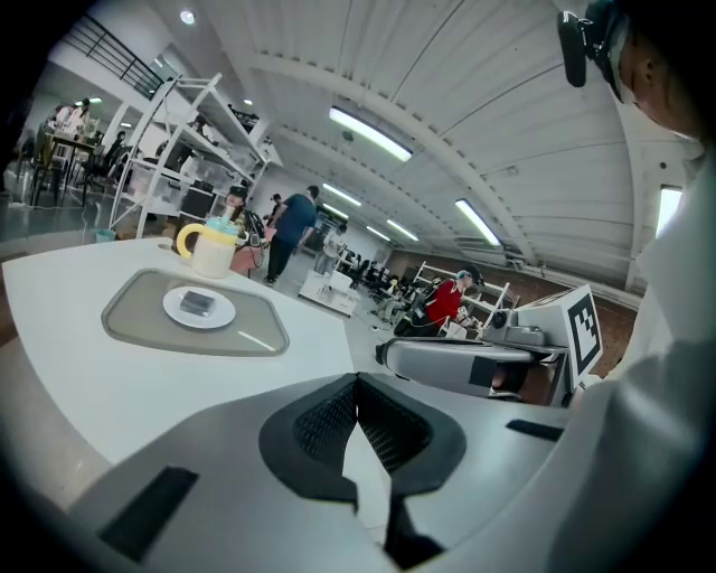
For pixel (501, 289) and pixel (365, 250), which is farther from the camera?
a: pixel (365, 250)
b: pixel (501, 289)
a: pixel (365, 250)
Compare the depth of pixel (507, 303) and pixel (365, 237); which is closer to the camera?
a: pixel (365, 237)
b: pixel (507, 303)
b: pixel (507, 303)
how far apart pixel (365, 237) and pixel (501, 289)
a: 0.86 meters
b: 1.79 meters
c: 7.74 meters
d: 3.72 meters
d: 3.72 meters
